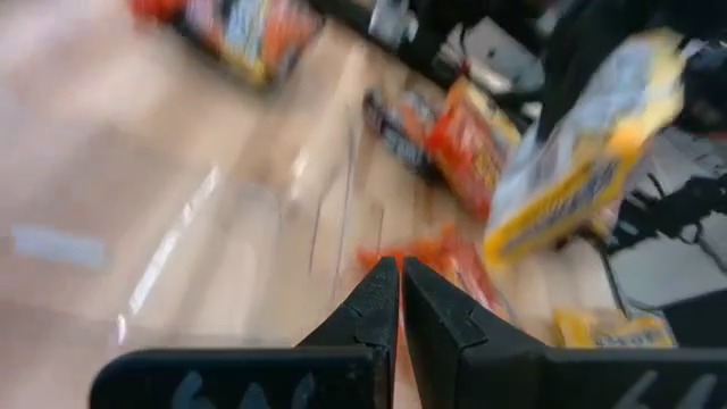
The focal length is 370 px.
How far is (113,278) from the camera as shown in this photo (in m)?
0.219

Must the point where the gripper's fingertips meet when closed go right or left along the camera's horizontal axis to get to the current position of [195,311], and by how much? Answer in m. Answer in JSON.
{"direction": "left", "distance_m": 0.119}

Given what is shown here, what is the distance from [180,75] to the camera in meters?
0.326

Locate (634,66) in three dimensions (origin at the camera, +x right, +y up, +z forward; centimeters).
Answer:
(14.9, 7.9, 20.3)

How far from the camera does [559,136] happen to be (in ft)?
0.719

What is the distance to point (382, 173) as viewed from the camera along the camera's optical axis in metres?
0.394

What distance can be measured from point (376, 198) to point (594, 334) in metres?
0.243

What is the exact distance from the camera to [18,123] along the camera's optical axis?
23.9 cm

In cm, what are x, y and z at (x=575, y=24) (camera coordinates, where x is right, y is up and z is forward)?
(13.0, 11.4, 22.7)

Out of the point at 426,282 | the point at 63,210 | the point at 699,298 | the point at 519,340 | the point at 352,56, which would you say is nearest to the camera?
the point at 519,340

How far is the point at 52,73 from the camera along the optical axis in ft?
0.878

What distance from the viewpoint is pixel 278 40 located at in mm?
358

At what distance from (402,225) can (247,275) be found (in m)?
0.163

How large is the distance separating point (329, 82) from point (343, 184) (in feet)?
0.495

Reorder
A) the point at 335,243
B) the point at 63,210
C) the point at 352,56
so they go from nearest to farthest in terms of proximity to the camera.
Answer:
1. the point at 63,210
2. the point at 335,243
3. the point at 352,56

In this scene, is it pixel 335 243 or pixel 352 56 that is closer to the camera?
pixel 335 243

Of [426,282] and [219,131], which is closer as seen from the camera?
[426,282]

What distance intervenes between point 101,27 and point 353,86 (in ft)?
0.837

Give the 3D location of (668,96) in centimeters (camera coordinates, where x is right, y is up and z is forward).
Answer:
(14.6, 5.4, 17.7)

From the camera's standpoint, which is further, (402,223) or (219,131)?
(402,223)

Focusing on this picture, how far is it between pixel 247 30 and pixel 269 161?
12.9cm

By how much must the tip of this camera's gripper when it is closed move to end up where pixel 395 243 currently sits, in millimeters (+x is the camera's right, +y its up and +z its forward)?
(17, -15, 239)

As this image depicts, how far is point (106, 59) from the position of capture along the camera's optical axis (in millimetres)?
297

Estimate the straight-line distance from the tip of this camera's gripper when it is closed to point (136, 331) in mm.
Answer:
183

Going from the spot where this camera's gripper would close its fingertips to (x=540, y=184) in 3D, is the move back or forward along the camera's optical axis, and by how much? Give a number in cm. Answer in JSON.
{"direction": "forward", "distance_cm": 10.9}

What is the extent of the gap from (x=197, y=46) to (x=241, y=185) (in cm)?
14.5

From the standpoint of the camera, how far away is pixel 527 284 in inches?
16.41
